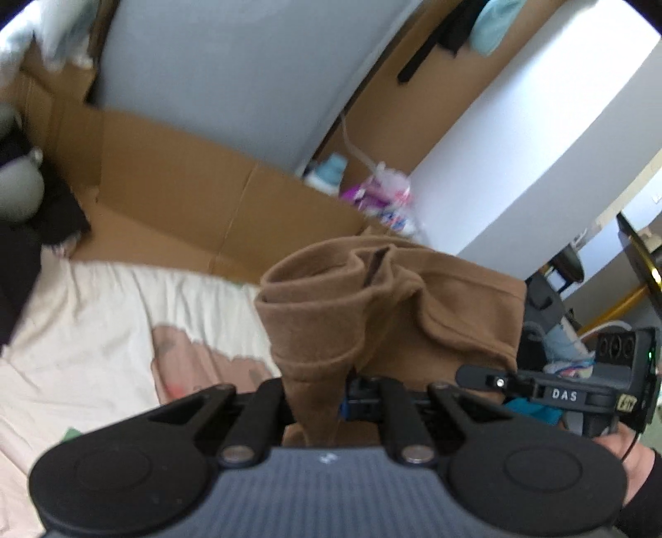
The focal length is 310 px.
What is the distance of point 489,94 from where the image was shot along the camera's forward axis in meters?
0.587

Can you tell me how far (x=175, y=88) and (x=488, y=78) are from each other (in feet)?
2.315

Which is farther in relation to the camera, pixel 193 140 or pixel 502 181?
pixel 502 181

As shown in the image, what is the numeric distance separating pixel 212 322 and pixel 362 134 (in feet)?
1.866

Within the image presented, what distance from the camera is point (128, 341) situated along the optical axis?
1.232 ft

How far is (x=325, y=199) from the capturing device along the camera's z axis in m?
0.495

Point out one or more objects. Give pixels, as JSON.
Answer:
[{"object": "brown garment", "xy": [364, 298]}]

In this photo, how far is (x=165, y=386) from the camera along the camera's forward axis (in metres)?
0.367

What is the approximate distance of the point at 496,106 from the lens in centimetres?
56.2

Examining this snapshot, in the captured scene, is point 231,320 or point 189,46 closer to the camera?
point 189,46

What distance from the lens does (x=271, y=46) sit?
33.0 cm

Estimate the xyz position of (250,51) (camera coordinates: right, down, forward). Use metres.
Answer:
(-0.114, -0.336, 0.333)

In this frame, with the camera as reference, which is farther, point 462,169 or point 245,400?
point 462,169

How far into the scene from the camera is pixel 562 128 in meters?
0.397

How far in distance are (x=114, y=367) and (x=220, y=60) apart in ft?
1.549

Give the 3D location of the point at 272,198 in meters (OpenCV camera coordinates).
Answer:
(-0.097, -0.147, 0.494)

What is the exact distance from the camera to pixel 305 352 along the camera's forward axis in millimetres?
90

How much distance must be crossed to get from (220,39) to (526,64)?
69.0 cm
